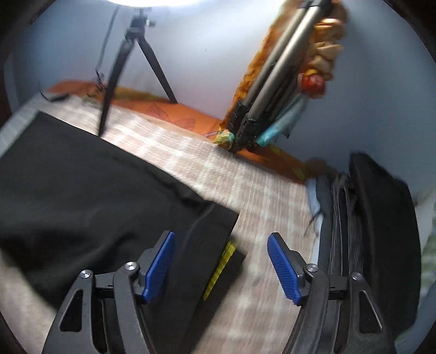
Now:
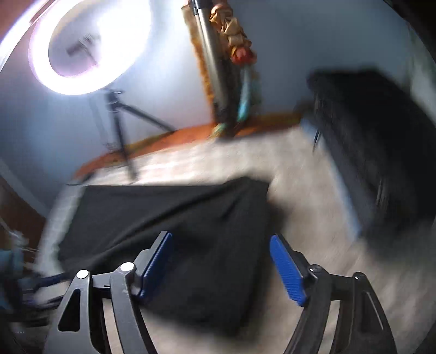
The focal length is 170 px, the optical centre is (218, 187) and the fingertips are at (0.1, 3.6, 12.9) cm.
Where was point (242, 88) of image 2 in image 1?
[284, 113]
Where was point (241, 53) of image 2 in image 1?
[315, 81]
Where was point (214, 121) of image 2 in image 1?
[225, 121]
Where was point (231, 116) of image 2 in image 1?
[253, 132]
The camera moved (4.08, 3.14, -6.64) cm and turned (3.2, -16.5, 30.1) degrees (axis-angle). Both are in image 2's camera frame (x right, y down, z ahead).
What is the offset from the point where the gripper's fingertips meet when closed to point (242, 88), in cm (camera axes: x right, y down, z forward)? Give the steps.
Match in image 1: (284, 113)
Lens distortion: large, but it mostly cancels out here
With the camera's turn undone = (284, 113) rotated by (-3.2, 16.5, -30.1) degrees = (291, 77)
Shift in x = 291 - 242 = 49 px
Pixels from centre = 291 - 218 = 73 px
Depth = (focal length * move right - pixels from centre * move ahead) / shift = (170 * 4.08 - 73 * (-6.64)) / 49 = (693.6 - (-484.72)) / 49 = 1178.32 / 49 = 24.0 cm
Right of the camera: about 3.9 cm
Down from the camera: about -16.1 cm
Offset = (right, down, depth) - fingertips = (3.9, -16.1, 24.0) - (0.1, 3.6, 12.9) = (3.8, -19.7, 11.1) cm
Is that point where the fingertips would close? no
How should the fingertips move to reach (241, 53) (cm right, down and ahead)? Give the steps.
Match in image 1: (315, 81)
Lens distortion: large, but it mostly cancels out here
With the camera's turn undone = (315, 81) rotated by (-3.2, 16.5, -30.1) degrees = (305, 25)
Shift in x = 305 - 241 = 64 px
Pixels from centre = 305 - 218 = 87 px
Depth = (focal length * move right - pixels from centre * move ahead) / shift = (170 * 4.08 - 87 * (-6.64)) / 64 = (693.6 - (-577.68)) / 64 = 1271.28 / 64 = 19.9 cm
Right of the camera: about 3.6 cm
Down from the camera: about -20.8 cm
Offset = (right, down, depth) - fingertips = (3.6, -20.8, 19.9) - (0.1, 3.6, 12.9) = (3.5, -24.4, 7.0) cm
Is that point where the fingertips would close? no
